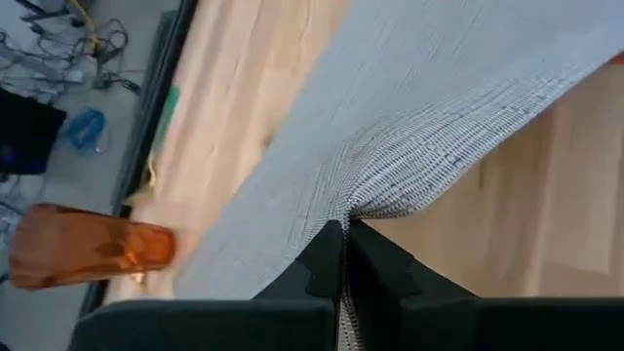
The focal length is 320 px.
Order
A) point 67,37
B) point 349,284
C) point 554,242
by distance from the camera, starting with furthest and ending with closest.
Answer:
point 67,37 → point 554,242 → point 349,284

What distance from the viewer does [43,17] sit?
89.71 inches

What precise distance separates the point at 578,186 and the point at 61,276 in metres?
0.504

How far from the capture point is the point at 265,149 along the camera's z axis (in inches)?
16.50

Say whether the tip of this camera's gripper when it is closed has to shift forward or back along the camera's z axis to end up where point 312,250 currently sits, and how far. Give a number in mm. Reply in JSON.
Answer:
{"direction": "back", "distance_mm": 32}

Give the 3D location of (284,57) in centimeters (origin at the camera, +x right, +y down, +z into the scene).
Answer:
(-4.3, -17.1, 44.2)

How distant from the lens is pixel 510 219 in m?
0.291

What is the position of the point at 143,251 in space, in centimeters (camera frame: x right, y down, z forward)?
(-21.8, 9.2, 39.9)

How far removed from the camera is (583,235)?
0.267 metres

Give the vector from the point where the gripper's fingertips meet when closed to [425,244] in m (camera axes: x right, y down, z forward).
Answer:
(0.101, 0.047, 0.206)

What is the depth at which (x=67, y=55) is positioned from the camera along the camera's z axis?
2.210m

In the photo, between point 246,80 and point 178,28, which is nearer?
point 246,80

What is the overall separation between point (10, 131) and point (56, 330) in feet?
3.964

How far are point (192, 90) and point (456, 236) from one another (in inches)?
17.09

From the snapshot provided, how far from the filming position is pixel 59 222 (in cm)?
31.7

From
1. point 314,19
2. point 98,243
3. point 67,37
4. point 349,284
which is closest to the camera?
point 349,284

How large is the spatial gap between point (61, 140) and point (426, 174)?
2602mm

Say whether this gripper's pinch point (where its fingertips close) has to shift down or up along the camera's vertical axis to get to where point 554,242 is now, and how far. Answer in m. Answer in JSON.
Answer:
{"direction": "down", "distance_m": 0.037}

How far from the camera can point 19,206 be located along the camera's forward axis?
82.44 inches

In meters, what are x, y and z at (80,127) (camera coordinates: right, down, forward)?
(-1.506, -0.330, 2.007)

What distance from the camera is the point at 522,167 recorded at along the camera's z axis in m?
0.297

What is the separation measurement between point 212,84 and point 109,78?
195.1cm

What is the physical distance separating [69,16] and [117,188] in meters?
2.525

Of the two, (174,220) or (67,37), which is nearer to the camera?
(174,220)

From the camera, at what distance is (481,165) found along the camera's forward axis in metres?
0.311

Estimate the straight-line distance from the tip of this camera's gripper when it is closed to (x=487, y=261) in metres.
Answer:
0.242

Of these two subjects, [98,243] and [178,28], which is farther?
[178,28]
